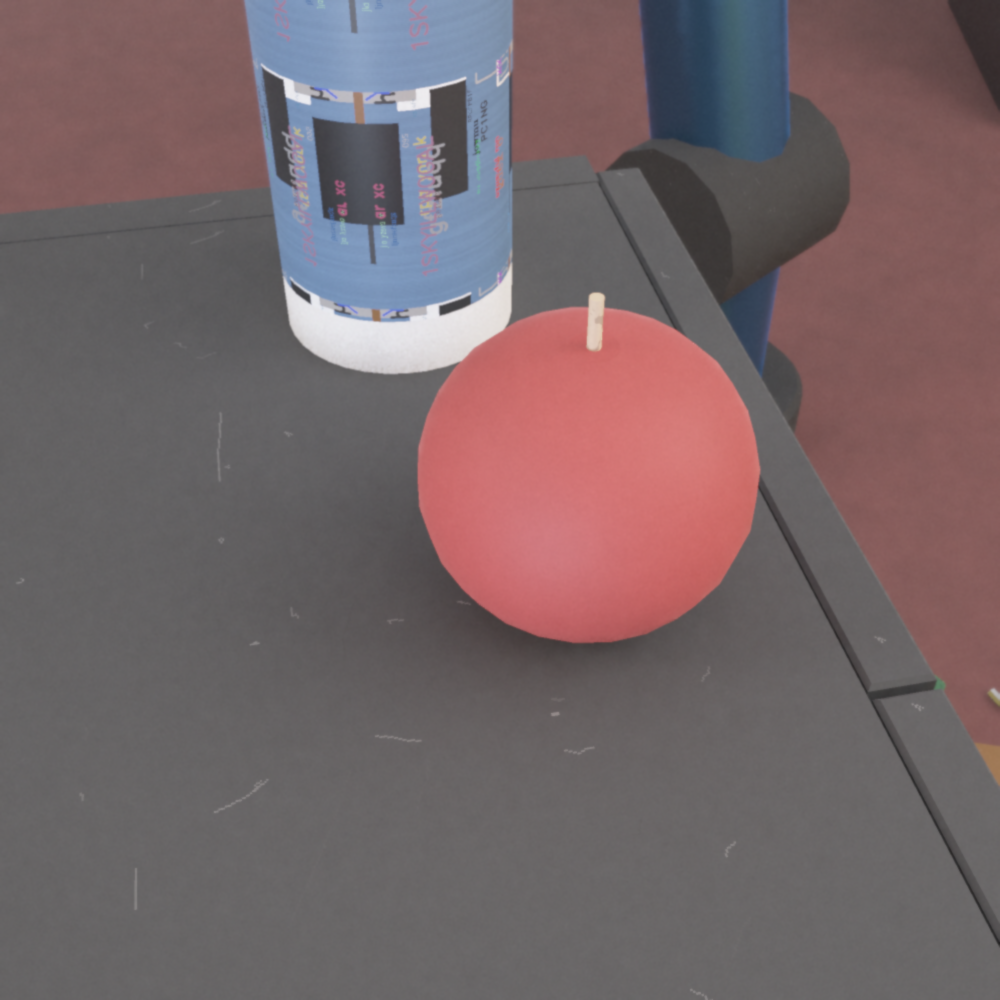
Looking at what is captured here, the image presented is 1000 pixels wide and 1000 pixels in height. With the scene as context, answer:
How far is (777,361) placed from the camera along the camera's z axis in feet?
2.626

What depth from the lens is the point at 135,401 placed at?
0.299 metres

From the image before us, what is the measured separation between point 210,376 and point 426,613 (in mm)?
95

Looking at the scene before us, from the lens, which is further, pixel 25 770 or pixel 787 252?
pixel 787 252

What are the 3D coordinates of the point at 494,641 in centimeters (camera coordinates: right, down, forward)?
(-0.1, 2.7, 24.4)

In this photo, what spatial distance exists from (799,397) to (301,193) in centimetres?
54.6

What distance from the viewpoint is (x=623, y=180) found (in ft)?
1.236

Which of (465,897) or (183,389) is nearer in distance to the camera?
(465,897)

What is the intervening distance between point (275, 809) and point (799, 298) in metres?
0.770

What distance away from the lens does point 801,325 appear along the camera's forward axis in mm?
890

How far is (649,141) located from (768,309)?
125mm

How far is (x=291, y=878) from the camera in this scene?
20.7 centimetres

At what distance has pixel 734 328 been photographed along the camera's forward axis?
724mm

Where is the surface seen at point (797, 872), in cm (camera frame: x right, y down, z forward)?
(4.9, 6.1, 20.7)

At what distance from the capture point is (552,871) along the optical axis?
208 millimetres

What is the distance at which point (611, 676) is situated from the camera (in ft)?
0.780

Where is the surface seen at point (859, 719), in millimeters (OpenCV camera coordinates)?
(65, 40, 230)

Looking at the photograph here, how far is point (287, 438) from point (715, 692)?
0.378 feet

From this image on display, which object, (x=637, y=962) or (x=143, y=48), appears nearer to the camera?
(x=637, y=962)

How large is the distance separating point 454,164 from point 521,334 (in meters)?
0.069

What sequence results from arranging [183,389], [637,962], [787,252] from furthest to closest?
[787,252], [183,389], [637,962]

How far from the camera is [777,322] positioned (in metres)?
0.893

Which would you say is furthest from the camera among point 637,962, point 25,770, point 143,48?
point 143,48
